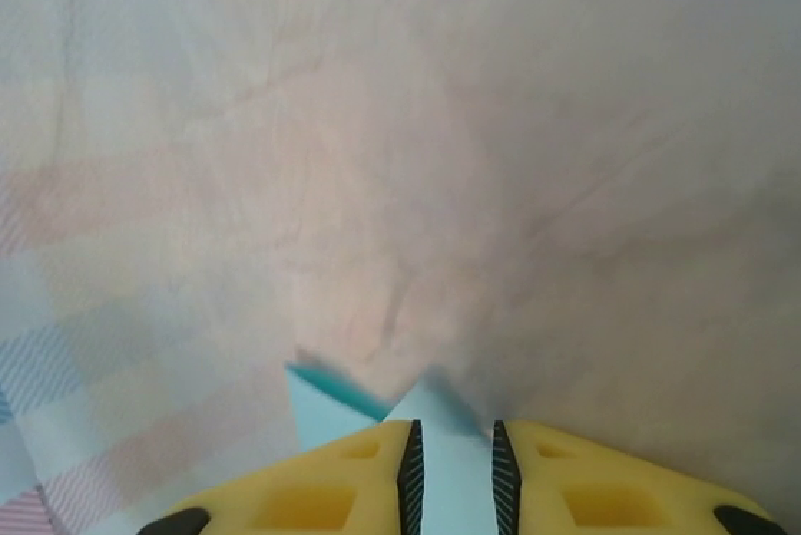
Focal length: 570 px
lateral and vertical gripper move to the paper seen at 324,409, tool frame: Left by 0.031 metres and down by 0.022 metres.
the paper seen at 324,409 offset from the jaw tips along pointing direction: 0.032 metres.
